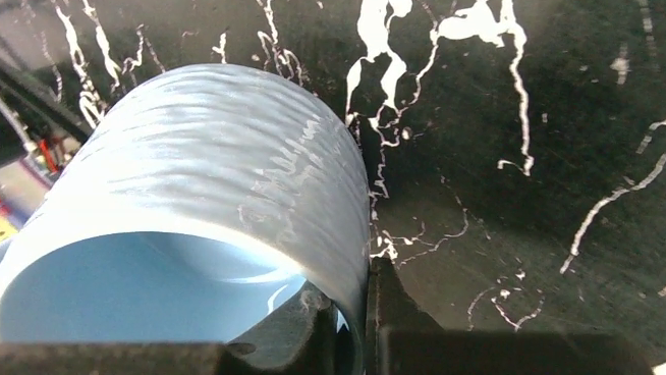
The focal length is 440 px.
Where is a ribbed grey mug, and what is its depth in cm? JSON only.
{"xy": [202, 211], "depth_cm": 9.0}
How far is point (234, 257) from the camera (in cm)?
16.4
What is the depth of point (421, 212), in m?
0.174
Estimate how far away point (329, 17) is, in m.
0.146
